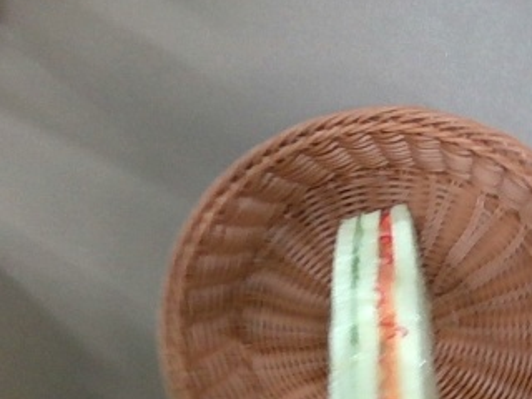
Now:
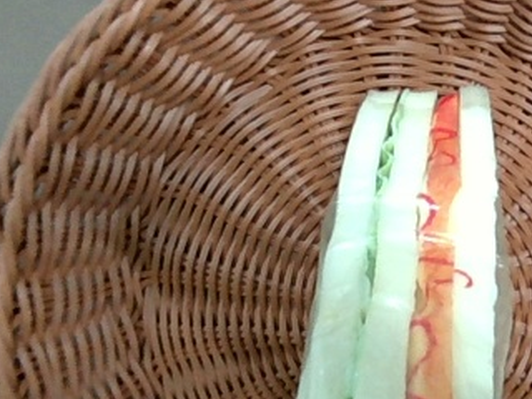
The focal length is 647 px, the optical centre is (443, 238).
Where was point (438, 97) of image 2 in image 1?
[380, 216]
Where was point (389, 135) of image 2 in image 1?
[355, 250]
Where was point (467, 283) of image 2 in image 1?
[404, 334]
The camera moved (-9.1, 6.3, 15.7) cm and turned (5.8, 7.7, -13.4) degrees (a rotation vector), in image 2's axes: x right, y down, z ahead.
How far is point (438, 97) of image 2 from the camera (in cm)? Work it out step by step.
In image 1: (380, 216)
Lens distortion: small
Without the rotation = (380, 216) rotated by (-5.8, -7.7, 13.4) degrees = (291, 257)
Parallax in y = 257 - 97 = 160 px
Pixels from centre = 257 - 238 = 19 px
Depth = (focal length × move down - pixels from centre × move ahead) / parallax = (647 × 6.3 - 19 × 15.7) / 160 = (4076.1 - 298.3) / 160 = 3777.8 / 160 = 23.6 cm
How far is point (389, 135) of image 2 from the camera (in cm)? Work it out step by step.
In image 1: (355, 250)
Lens distortion: small
Without the rotation = (355, 250) rotated by (-5.8, -7.7, 13.4) degrees = (256, 285)
Parallax in y = 285 - 135 = 150 px
Pixels from centre = 285 - 238 = 47 px
Depth = (focal length × move down - pixels from centre × move ahead) / parallax = (647 × 6.3 - 47 × 15.7) / 150 = (4076.1 - 737.9) / 150 = 3338.2 / 150 = 22.3 cm
